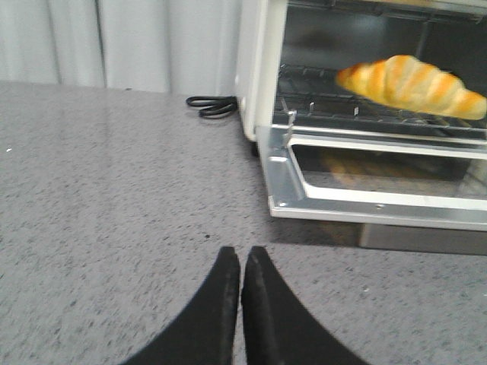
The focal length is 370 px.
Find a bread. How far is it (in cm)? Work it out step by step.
Position in the image: (401, 81)
Opposite edges: (407, 109), (419, 60)
Span in pixels = sqrt((419 - 407)**2 + (109 - 60)**2) = 50 px
Actual span ~ 5.2 cm
Distance from the camera = focal length * actual span / span in pixels = 370 * 5.2 / 50 = 38.5 cm
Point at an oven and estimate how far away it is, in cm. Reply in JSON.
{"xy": [401, 172], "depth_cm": 42.7}
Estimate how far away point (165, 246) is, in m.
0.272
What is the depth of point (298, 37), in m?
0.578
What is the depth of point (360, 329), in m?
0.221
